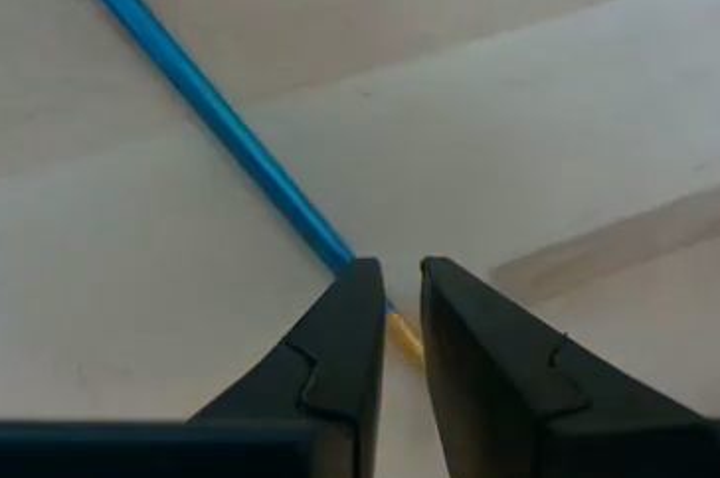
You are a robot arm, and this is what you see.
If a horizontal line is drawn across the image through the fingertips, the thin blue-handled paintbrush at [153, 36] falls above it.
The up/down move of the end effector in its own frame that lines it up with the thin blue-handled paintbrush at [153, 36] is 0.041 m up.
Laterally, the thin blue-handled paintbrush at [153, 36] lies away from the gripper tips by 0.041 m to the left.
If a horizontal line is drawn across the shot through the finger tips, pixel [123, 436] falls below it.
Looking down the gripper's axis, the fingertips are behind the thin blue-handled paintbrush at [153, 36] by 0.007 m.
